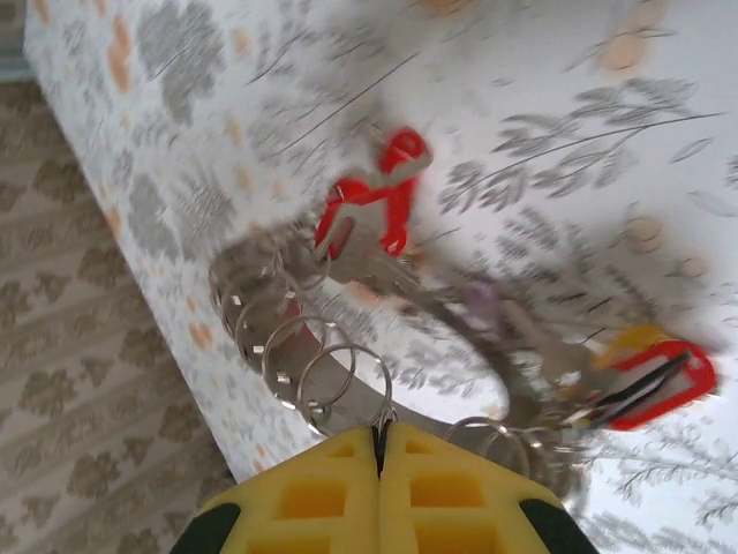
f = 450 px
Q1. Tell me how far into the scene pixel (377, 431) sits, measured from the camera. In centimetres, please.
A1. 8.6 cm

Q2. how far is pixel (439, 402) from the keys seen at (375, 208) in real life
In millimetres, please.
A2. 129 mm

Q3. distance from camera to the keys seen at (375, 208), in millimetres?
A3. 230 mm

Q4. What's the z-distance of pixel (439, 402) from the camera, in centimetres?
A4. 27.9 cm

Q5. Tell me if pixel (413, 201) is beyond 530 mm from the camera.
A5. no

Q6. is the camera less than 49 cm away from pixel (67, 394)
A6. no

